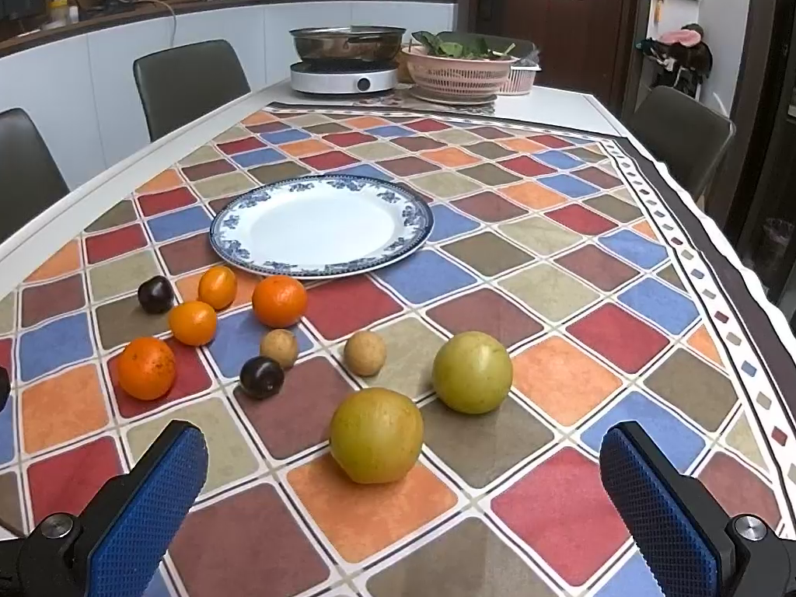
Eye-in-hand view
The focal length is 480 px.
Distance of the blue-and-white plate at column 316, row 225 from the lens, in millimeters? Approx. 467 mm
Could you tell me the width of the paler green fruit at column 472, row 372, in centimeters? Approx. 4.5 cm
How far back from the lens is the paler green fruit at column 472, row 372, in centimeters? Approx. 26.0 cm
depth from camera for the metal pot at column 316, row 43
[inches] Approx. 36.3 in
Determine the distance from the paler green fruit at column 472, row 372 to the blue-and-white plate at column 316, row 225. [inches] Approx. 10.4 in
